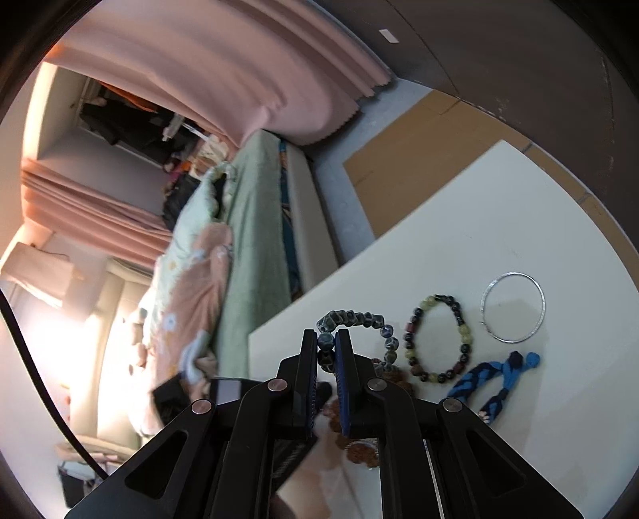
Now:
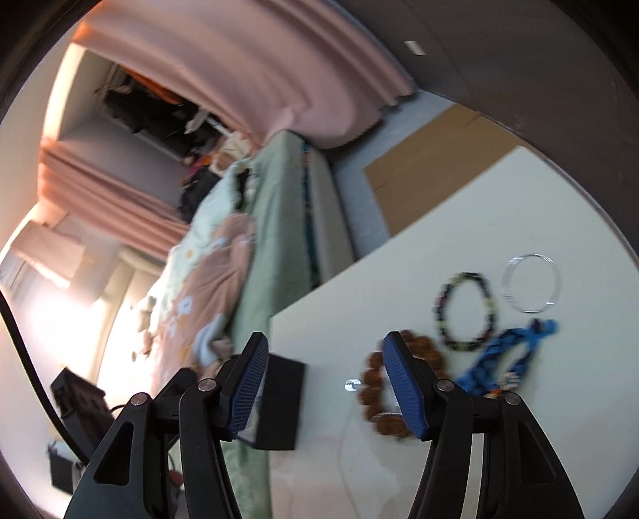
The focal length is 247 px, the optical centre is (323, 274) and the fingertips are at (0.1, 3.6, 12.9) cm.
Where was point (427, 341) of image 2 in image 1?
[399, 372]
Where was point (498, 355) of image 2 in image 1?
[471, 392]
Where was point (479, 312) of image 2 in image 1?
[452, 341]
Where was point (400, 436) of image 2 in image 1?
[370, 462]
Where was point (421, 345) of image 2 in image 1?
[392, 375]
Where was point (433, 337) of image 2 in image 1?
[404, 366]
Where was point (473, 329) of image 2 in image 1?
[446, 360]
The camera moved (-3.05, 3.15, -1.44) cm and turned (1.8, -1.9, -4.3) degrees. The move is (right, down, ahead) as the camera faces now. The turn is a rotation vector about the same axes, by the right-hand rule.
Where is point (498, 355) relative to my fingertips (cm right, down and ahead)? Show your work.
Match in image 1: (471, 392)
Lens distortion: too large to triangulate
Depth ~ 13.9 cm
Right of the camera ~ 12.7 cm
Down from the camera ~ 5.9 cm
From the fingertips = (right, down, depth) - fingertips = (12.7, 5.9, 13.9) - (0.1, 3.6, 12.9) = (12.6, 2.3, 1.0) cm
Would closing now pinch that exact spot? no
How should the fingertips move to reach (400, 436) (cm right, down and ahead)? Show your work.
Match in image 1: (370, 462)
Lens distortion: too large to triangulate
Depth ~ 16.2 cm
Right of the camera ~ 6.2 cm
Down from the camera ~ 13.1 cm
From the fingertips = (right, down, depth) - fingertips = (6.2, 13.1, 16.2) - (0.1, 3.6, 12.9) = (6.1, 9.5, 3.3) cm
Would closing now pinch that exact spot? no
